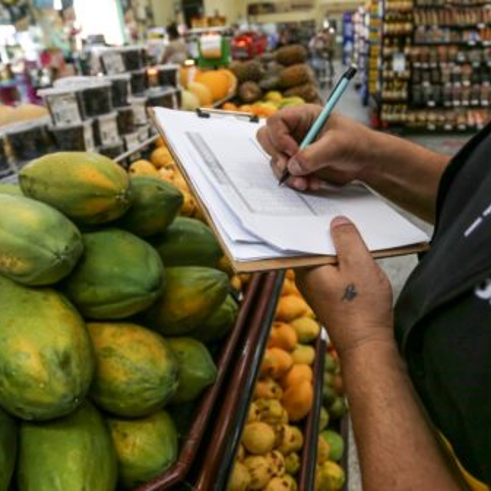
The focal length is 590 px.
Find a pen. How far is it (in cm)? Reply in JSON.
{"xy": [323, 114], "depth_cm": 64.3}
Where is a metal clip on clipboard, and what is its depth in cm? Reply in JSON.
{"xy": [227, 114], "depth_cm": 84.3}
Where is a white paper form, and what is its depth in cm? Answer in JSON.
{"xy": [273, 202], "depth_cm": 58.4}
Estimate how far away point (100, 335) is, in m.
0.491
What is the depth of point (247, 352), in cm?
65.0
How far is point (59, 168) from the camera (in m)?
0.511
